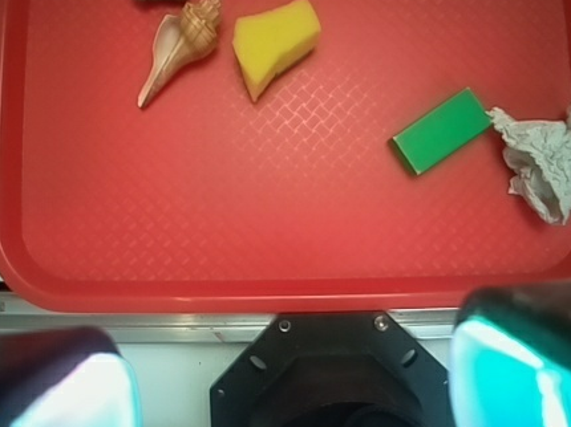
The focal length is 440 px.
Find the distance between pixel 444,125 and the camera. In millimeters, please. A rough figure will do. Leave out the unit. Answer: 288
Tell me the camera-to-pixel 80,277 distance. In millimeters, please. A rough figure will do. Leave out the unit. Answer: 295
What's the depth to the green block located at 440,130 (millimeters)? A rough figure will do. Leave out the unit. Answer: 288
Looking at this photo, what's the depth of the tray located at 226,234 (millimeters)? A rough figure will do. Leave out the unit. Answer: 295
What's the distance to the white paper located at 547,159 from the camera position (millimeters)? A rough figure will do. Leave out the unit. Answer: 273
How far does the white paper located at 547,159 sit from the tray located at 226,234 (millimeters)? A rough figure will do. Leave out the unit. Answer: 216
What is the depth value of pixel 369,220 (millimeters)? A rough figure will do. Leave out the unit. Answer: 294
